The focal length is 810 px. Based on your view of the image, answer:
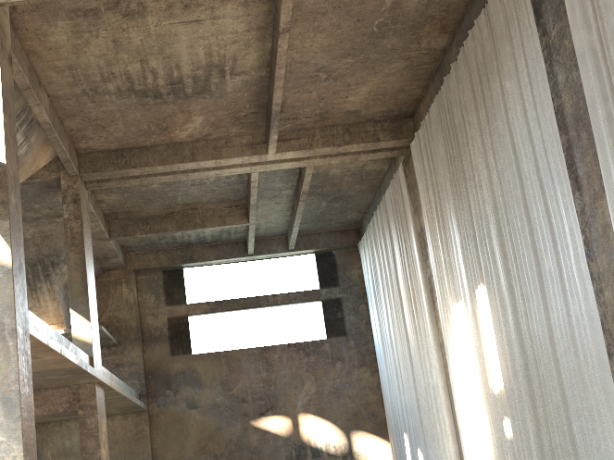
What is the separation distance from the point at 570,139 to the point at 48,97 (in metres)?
10.1

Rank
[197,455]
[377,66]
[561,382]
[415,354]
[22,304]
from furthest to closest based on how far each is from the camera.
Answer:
[197,455] → [415,354] → [377,66] → [561,382] → [22,304]

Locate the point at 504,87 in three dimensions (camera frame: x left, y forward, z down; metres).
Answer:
(-3.17, 13.72, -2.29)

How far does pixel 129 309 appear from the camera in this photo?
90.1ft

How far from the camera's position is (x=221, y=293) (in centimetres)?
5744

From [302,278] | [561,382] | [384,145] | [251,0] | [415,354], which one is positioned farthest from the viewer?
[302,278]

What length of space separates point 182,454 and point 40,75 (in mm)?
15221

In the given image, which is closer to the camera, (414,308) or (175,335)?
(414,308)

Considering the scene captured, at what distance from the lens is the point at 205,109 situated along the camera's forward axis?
18091 mm

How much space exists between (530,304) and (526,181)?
198 centimetres

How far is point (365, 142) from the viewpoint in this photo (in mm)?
19968

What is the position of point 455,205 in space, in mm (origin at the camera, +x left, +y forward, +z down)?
(-2988, 16903, -487)

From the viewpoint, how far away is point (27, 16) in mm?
13652

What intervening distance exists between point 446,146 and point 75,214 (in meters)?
8.56

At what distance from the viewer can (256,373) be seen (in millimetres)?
27527

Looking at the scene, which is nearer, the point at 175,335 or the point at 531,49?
the point at 531,49

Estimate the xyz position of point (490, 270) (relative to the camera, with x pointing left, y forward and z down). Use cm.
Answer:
(-334, 1517, 76)

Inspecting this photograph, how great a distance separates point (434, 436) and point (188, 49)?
11.1 meters

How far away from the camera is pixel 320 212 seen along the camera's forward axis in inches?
1047

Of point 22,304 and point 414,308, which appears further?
point 414,308

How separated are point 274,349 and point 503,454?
13.3 metres

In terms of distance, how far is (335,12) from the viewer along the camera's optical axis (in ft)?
49.6

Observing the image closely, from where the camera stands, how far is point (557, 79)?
1216cm
